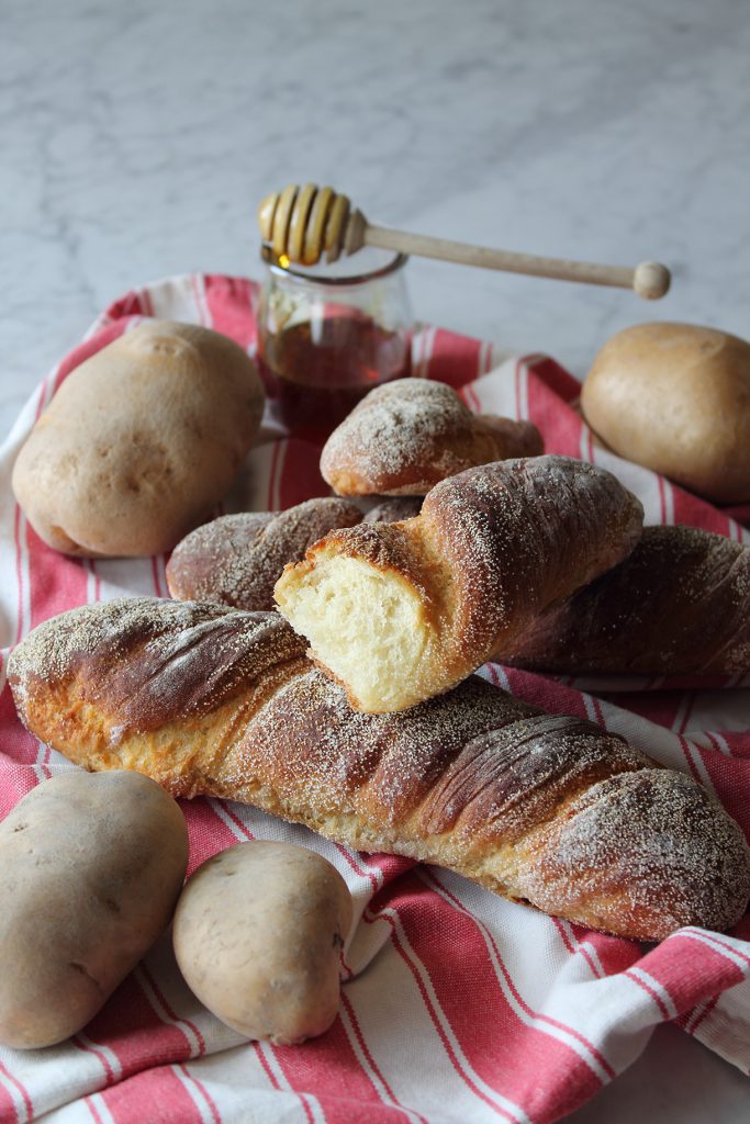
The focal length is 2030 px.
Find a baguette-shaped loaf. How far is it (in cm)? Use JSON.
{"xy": [455, 574], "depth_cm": 61.6}
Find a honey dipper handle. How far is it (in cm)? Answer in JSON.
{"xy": [523, 263], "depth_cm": 78.2}
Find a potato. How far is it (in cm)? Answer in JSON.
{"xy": [141, 441], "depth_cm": 72.4}
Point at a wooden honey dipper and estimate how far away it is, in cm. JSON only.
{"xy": [353, 231], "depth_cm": 78.2}
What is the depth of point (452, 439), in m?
0.693
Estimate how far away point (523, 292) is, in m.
0.927
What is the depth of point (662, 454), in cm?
75.6
